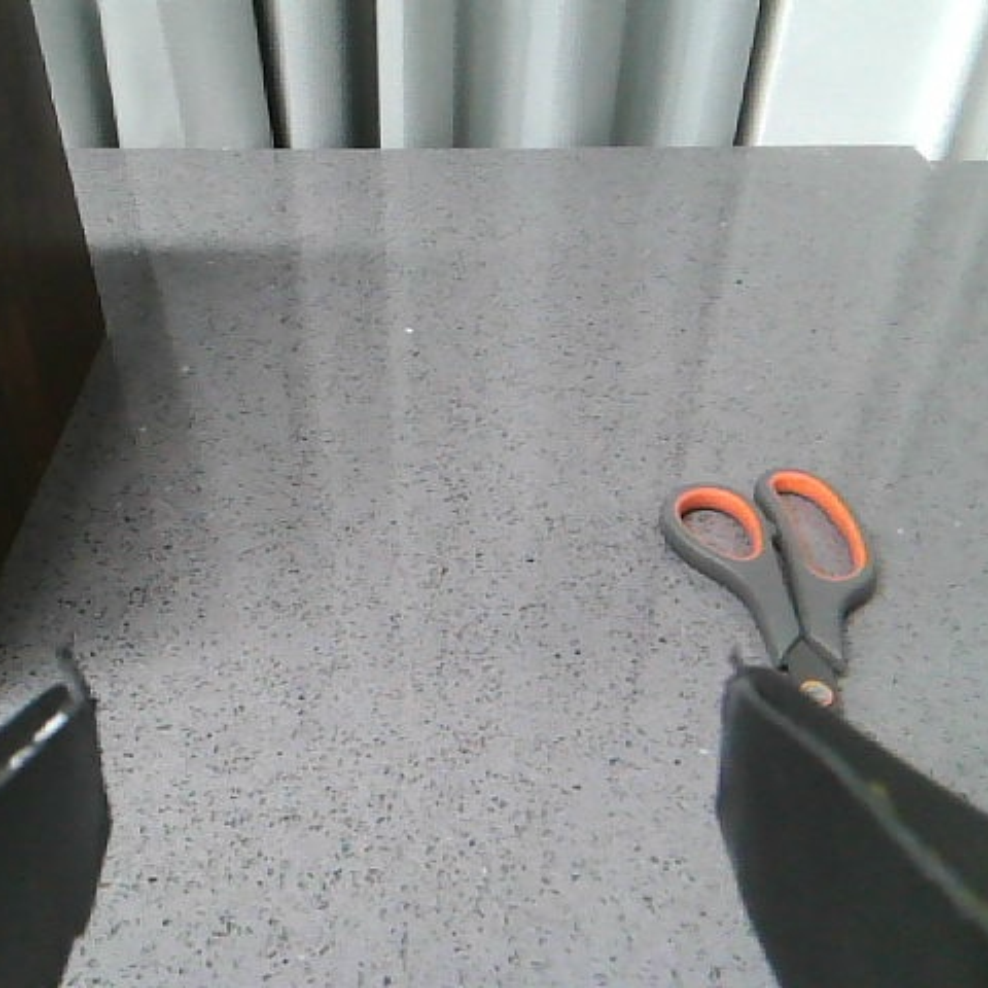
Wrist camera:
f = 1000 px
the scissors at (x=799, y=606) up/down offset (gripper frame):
down: 4 inches
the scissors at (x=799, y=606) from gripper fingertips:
11 inches
